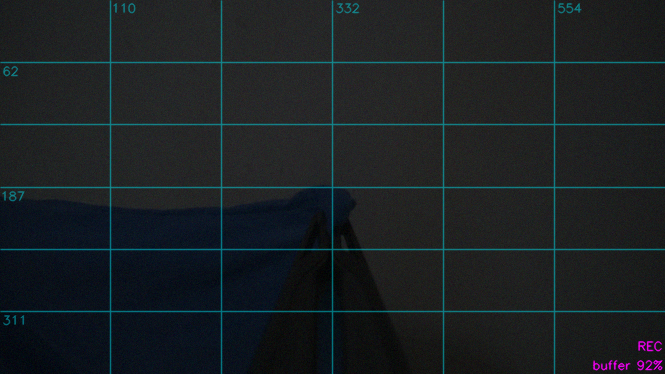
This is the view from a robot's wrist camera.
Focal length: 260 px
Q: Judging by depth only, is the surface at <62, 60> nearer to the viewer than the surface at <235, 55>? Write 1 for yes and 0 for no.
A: 0
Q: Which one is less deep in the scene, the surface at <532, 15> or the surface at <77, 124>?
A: the surface at <532, 15>
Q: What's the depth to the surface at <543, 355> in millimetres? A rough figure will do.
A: approx. 487 mm
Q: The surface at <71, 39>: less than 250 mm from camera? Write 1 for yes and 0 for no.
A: 0
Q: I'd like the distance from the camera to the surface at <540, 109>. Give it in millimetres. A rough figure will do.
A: approx. 312 mm
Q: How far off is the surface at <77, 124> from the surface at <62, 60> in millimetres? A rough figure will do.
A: approx. 123 mm
